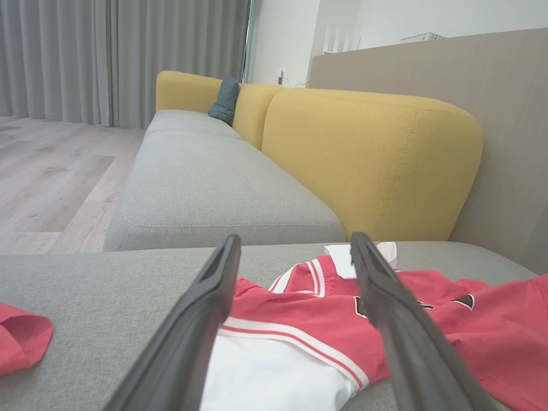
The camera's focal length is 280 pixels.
**Question:** Depth reading at the garment at (304, 331)? Give it in centimetres. Leave out the unit.
**Answer:** 26.4

**Question:** Tell me the distance between the camera and the pale wall panel at (528, 143). Give it in centimetres. Leave out the unit.
**Answer:** 64.3

**Question:** checking depth order, the surface at (483, 253) or the surface at (341, 76) nearer the camera?
**Answer:** surface at (483, 253)

**Question:** In three-dimensional space, how far apart are the pale wall panel at (528, 143) and the garment at (304, 331)? Give it in centimetres. Leave out the unit.
**Answer:** 76.7

**Question:** what is distance of the surface at (544, 60) to the camera
Give it in centimetres. Leave out the unit.
**Answer:** 61.1

**Question:** By how much does the camera's distance to the surface at (423, 92) exceed its distance to the surface at (297, 271)? Give it in centimetres. Leave out the unit.
**Answer:** 59.6

**Question:** Depth reading at the surface at (232, 169)? Give it in centimetres. Leave out the unit.
**Answer:** 90.1

**Question:** Camera distance of the surface at (294, 241)? Give it in centimetres. Leave out the unit.
**Answer:** 66.8

